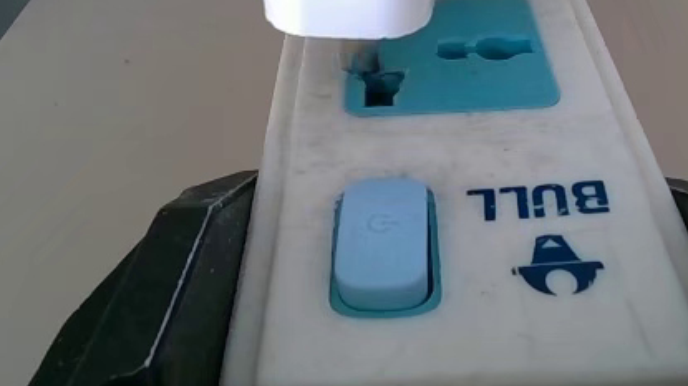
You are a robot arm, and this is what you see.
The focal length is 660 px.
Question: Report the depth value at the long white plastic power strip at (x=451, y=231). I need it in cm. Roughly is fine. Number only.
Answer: 8

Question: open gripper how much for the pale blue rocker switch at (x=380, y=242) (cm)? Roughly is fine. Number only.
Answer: 1

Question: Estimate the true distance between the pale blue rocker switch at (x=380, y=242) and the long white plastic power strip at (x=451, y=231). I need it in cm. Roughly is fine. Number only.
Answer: 1

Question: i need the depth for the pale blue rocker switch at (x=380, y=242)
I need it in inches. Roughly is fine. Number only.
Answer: 3

